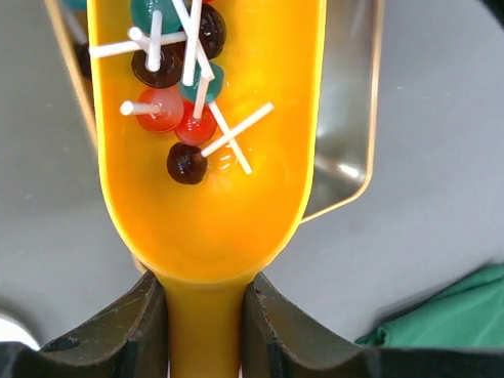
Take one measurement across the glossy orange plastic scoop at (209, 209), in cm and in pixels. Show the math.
Physical size ≈ 5.4 cm
Edge pixels: (107, 203), (300, 216)
Size in pixels = sqrt((300 - 107)^2 + (216 - 203)^2) = 193 px
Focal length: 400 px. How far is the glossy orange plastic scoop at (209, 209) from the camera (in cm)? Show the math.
Distance = focal length * physical size / size in pixels = 400 * 5.4 / 193 = 11.2 cm
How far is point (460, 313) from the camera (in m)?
0.366
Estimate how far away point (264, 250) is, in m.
0.114
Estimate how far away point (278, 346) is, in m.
0.076
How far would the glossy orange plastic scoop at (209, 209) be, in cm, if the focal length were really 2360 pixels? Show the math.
Distance = focal length * physical size / size in pixels = 2360 * 5.4 / 193 = 66.0 cm
